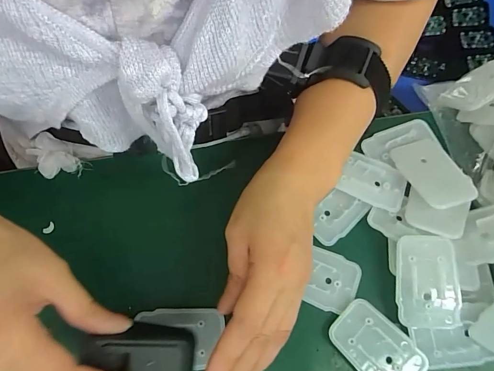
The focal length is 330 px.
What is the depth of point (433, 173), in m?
0.279
